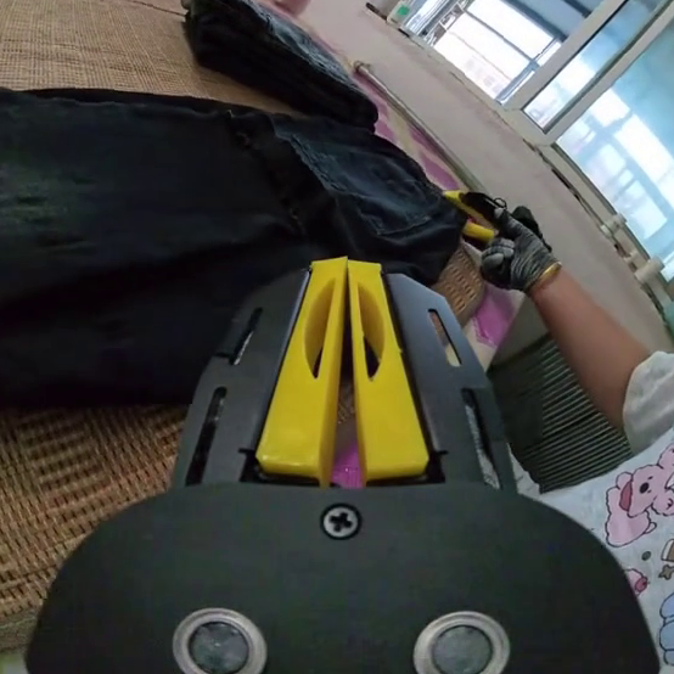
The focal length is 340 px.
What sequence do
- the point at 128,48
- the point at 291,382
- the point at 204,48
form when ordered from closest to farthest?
the point at 291,382, the point at 128,48, the point at 204,48

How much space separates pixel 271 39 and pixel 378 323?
586 mm

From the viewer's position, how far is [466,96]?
3.529 ft

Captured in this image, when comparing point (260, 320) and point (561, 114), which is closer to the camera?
point (260, 320)

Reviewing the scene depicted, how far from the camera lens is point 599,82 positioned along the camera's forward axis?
2.667ft

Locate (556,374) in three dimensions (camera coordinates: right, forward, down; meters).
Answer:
(0.833, 1.164, 0.180)

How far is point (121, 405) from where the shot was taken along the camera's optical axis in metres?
0.148

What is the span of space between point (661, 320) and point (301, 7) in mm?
2300

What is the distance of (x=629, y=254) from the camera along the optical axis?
3.008 ft

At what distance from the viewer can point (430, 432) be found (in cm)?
7.2

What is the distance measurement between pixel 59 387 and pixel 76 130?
0.633 ft

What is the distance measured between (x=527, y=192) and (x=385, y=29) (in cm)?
101.3

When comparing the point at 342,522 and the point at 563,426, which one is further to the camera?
the point at 563,426

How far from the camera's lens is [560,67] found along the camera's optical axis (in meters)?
0.868

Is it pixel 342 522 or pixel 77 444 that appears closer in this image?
pixel 342 522

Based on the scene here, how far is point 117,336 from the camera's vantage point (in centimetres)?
15.2

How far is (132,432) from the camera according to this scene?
14.7 cm

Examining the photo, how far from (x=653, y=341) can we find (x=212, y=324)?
1.460 meters

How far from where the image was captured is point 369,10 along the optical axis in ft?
3.681

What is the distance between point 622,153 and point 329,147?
1300 millimetres

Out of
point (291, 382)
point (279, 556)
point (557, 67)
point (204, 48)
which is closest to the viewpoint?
point (279, 556)

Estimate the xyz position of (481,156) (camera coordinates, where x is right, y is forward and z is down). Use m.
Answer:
(0.568, 1.128, -0.686)

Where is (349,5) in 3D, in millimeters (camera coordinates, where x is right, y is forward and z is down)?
(39, 1156, -1613)
